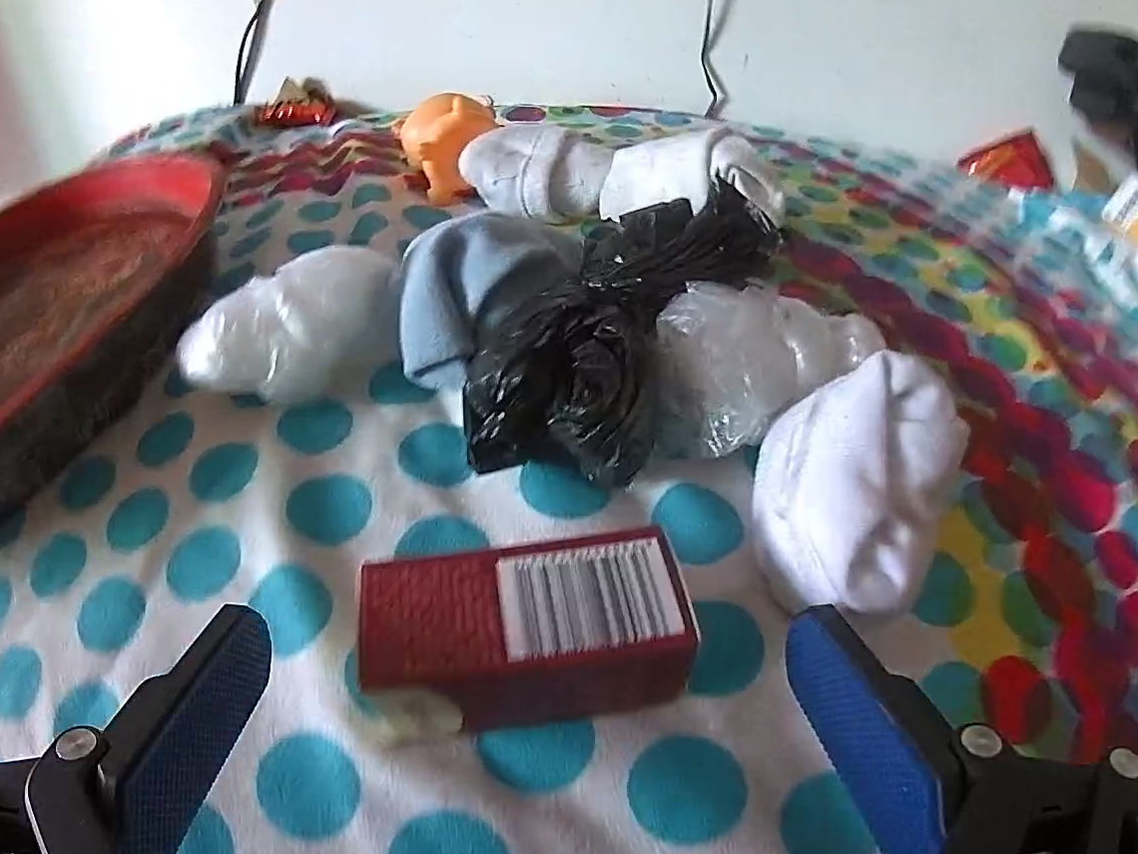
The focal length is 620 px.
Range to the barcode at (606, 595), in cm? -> 11.2 cm
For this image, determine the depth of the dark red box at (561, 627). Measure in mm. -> 108 mm
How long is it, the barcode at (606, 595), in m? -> 0.032 m
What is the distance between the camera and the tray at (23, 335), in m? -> 0.246 m
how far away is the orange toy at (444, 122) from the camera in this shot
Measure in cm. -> 27.3 cm
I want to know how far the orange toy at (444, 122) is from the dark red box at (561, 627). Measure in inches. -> 10.0 in
